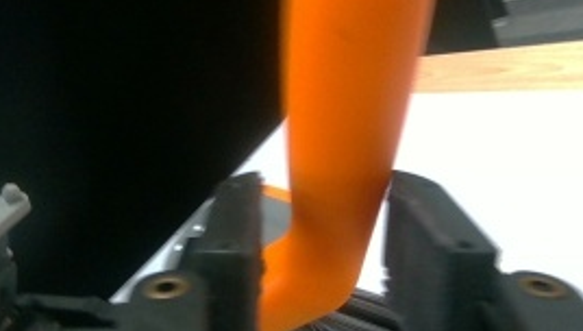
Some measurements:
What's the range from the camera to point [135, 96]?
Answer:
0.906 m
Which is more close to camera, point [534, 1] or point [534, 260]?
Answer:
Point [534, 260]
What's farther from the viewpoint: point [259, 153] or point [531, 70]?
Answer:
Point [259, 153]
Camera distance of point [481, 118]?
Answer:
0.397 m
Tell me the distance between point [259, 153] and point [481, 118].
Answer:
0.267 m
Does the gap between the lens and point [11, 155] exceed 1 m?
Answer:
No
